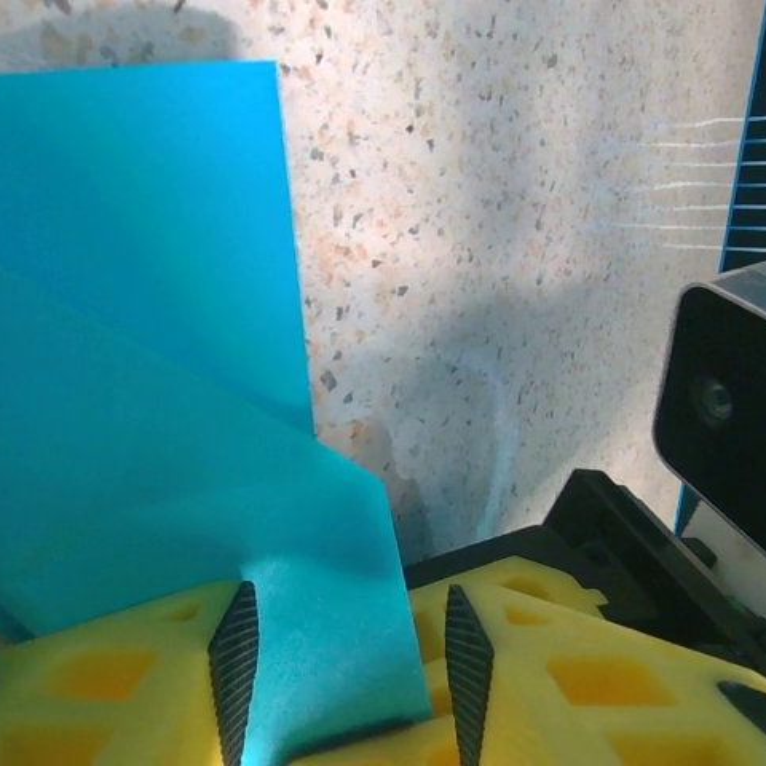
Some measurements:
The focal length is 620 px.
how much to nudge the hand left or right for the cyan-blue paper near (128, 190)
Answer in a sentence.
In the left-right direction, the cyan-blue paper near (128, 190) is displaced from the claw by 1.1 in left.
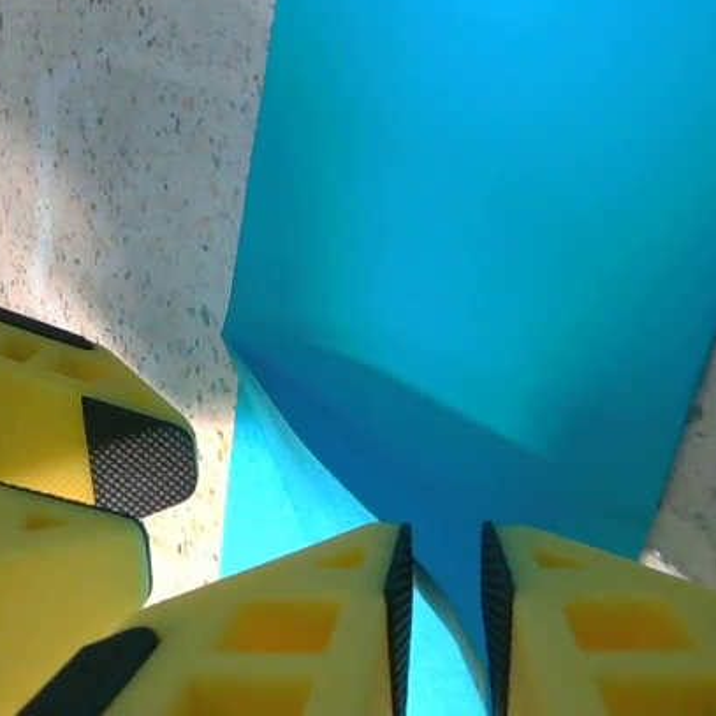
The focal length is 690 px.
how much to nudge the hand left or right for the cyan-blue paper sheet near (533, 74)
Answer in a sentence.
In the left-right direction, the cyan-blue paper sheet near (533, 74) is displaced from the claw by 0.5 in right.
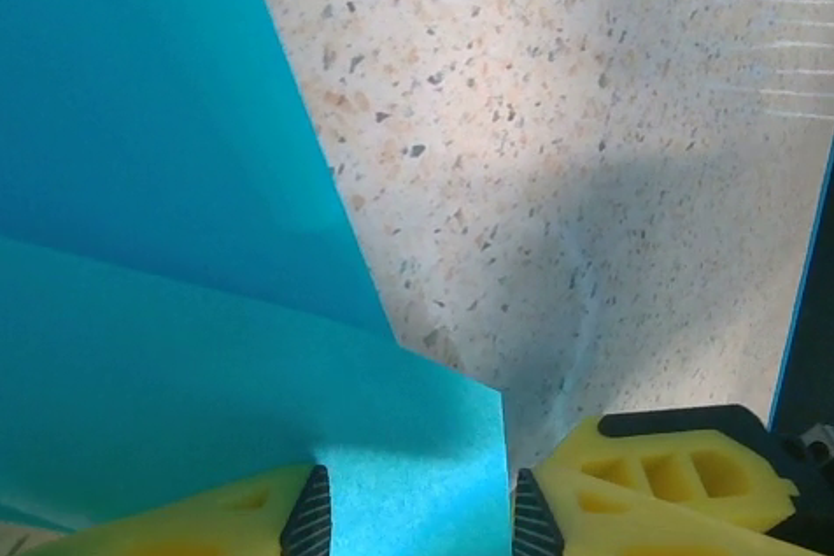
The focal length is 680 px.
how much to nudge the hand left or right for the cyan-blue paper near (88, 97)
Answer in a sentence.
In the left-right direction, the cyan-blue paper near (88, 97) is displaced from the claw by 1.4 in left.
